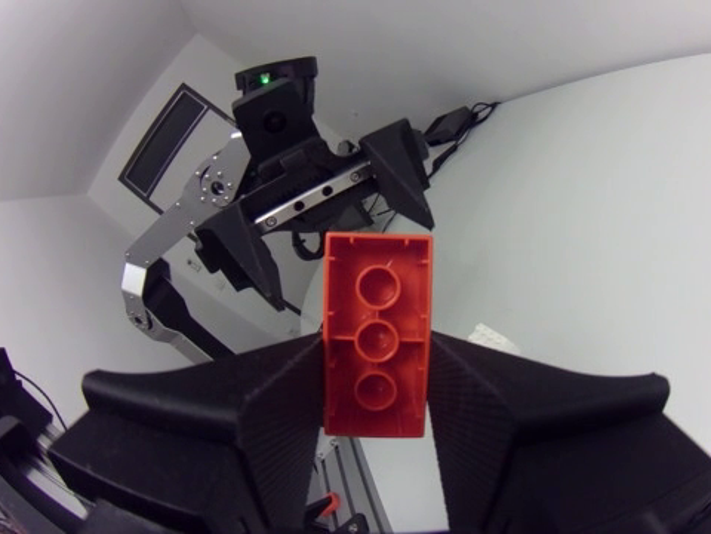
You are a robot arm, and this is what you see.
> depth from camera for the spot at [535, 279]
41.1 centimeters
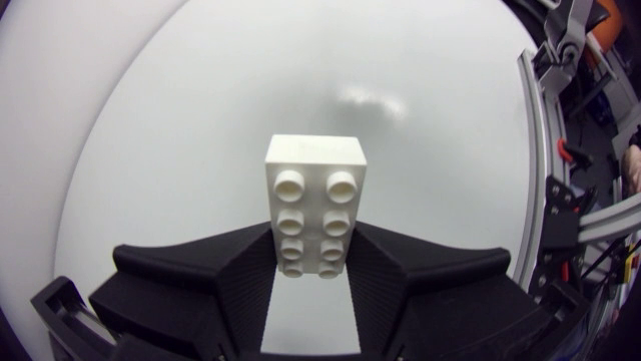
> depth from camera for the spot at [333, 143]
8.7 centimeters
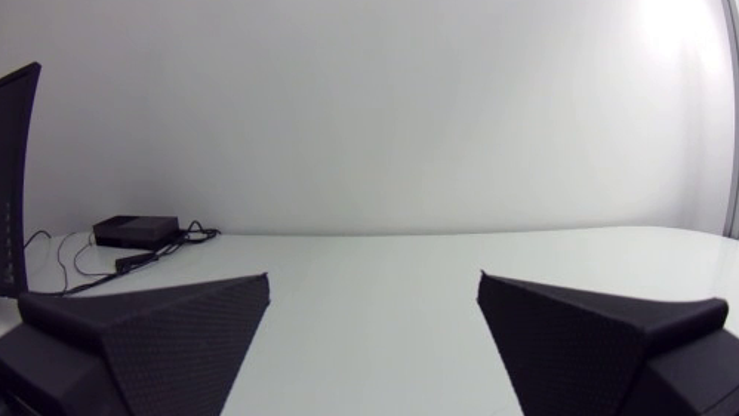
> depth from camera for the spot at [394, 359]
36.6 centimeters
